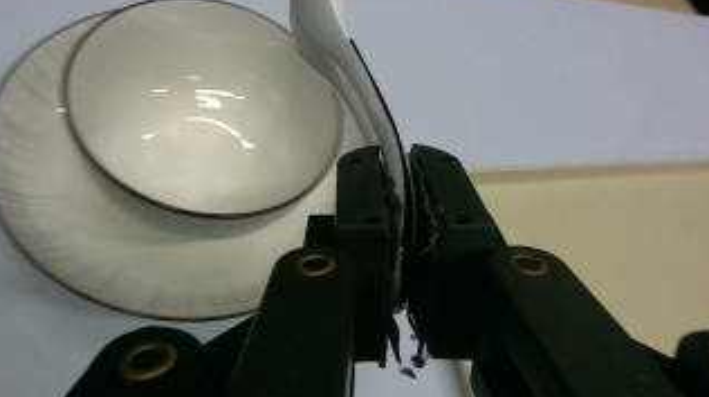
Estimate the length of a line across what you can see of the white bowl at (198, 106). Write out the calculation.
True size ≈ 11.4 cm
Edges: (67, 76), (339, 136)
Size in the image = √((339 − 67)² + (136 − 76)²) = 279 px
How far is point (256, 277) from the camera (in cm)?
23.0
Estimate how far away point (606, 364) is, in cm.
5.4
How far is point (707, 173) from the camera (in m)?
0.429
